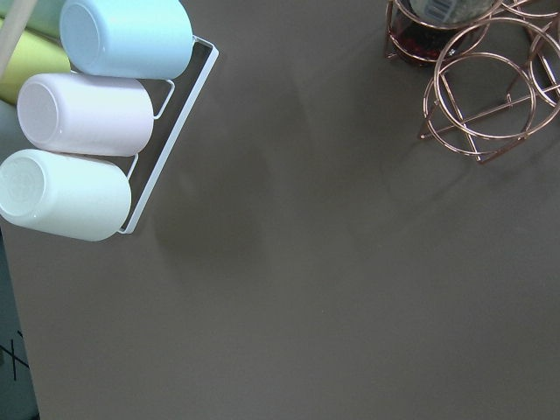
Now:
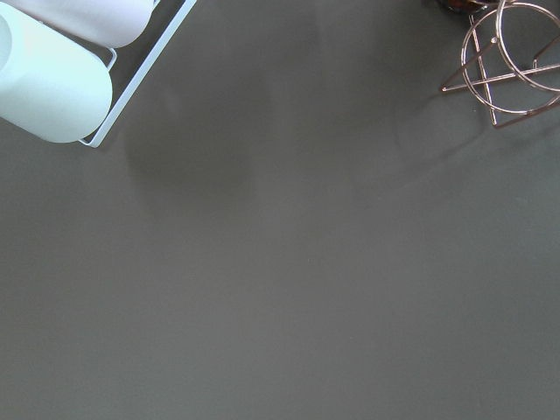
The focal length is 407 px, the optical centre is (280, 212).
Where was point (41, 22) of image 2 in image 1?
[67, 155]
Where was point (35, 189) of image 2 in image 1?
[87, 274]
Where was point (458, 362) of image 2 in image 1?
[482, 395]
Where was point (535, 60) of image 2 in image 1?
[508, 95]
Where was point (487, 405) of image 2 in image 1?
out of view
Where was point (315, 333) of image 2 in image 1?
[338, 378]
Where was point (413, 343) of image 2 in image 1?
[434, 379]
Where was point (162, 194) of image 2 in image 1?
[188, 265]
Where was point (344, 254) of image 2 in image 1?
[354, 300]
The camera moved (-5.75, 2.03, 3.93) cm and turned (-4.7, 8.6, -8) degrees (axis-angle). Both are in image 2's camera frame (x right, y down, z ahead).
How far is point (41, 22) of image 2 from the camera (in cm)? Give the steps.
Match in image 1: (67, 155)
Lens distortion: small
Without the rotation = (67, 155) rotated by (4.7, -8.6, 8) degrees = (-9, 76)
Parallax in y = 76 - 22 = 54 px
Pixels from centre = 76 - 212 = -136 px
Depth = (focal length * move down - pixels from centre * move ahead) / parallax = (407 * 2.03 - (-136) * 3.93) / 54 = (826.21 - (-534.48)) / 54 = 1360.69 / 54 = 25.2 cm
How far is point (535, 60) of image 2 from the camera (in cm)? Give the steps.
Match in image 1: (508, 95)
Lens distortion: small
Without the rotation = (508, 95) rotated by (4.7, -8.6, 8) degrees = (453, 95)
Parallax in x = 453 - 535 = -82 px
Pixels from centre = 453 - 280 = 173 px
Depth = (focal length * move right - pixels from centre * move ahead) / parallax = (407 * (-5.75) - 173 * 3.93) / (-82) = (-2340.25 - 679.89) / (-82) = -3020.14 / (-82) = 36.8 cm
